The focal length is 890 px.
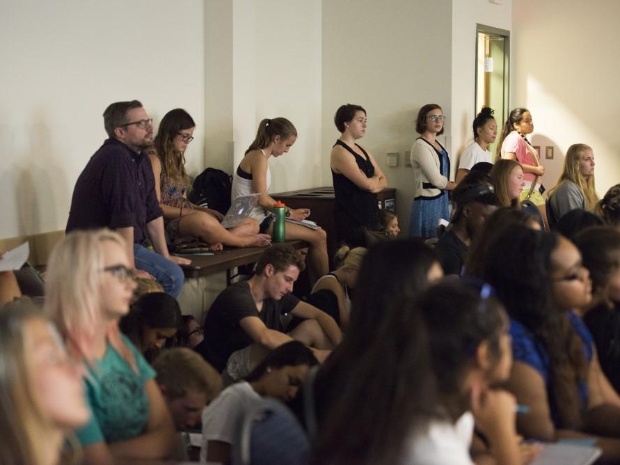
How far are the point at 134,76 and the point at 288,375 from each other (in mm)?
3919

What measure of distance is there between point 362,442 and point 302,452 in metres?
0.29

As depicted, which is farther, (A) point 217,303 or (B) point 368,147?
(B) point 368,147

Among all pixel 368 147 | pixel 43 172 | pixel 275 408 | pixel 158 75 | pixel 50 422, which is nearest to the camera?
pixel 50 422

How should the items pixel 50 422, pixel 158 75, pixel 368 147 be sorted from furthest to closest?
1. pixel 368 147
2. pixel 158 75
3. pixel 50 422

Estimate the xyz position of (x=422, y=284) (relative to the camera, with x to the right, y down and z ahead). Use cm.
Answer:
(27, 12, 214)

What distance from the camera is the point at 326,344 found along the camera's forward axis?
177 inches

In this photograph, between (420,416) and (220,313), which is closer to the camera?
(420,416)

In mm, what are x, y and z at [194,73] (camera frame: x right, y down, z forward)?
(-873, -1202, 6740)

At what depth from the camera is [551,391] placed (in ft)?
8.06

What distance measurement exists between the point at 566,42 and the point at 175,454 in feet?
27.2

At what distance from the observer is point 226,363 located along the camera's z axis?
403 cm

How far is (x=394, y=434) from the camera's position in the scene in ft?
5.19

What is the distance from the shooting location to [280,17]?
7.62m

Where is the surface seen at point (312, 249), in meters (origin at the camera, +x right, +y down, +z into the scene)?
(0.01, 0.12, 6.38)

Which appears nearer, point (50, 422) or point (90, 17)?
point (50, 422)

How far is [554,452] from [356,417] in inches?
30.3

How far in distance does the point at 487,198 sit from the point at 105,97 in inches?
108

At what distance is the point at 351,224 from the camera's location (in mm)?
6674

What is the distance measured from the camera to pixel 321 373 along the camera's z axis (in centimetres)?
198

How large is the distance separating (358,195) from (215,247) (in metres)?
1.57

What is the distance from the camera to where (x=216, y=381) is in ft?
9.32

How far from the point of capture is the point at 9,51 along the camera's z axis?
4998 mm
